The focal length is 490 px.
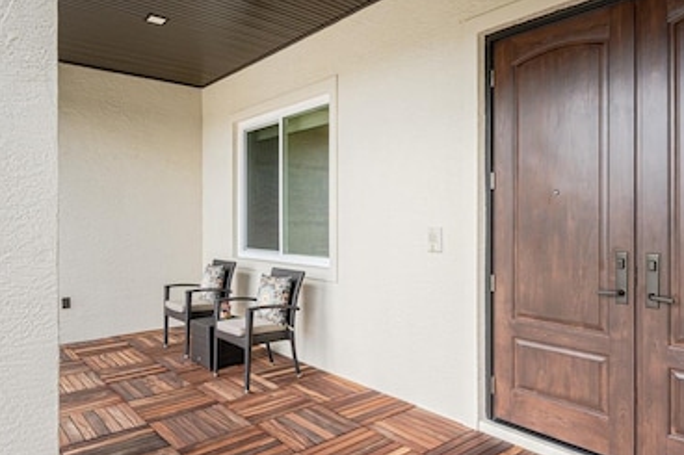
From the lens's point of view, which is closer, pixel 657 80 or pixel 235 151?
pixel 657 80

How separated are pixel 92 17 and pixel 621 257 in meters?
3.96

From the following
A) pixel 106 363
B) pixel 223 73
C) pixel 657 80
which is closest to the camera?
pixel 657 80

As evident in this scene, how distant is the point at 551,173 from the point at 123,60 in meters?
4.19

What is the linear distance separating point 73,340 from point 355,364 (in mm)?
3033

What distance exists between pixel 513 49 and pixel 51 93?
2300 millimetres

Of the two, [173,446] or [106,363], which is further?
[106,363]

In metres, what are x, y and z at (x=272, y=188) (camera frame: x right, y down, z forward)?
(-0.68, -0.40, 4.97)

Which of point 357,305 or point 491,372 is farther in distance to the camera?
point 357,305

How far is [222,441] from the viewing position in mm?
2906

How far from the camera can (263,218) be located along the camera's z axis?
16.9ft

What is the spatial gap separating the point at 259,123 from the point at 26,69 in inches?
117

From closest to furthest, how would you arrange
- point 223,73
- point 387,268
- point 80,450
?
point 80,450, point 387,268, point 223,73

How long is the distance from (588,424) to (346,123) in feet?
8.29

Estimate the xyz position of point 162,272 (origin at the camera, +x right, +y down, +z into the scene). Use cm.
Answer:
(-197, 48, 565)

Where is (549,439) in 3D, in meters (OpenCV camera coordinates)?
(1.10, 1.11, 2.62)

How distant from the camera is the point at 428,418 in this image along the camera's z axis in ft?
10.3

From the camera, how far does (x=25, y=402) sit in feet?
7.15

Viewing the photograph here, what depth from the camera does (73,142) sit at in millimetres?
5077

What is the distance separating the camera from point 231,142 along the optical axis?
17.4 feet

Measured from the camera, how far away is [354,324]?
3823 millimetres

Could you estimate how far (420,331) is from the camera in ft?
10.7

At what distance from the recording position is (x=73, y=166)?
16.7 feet
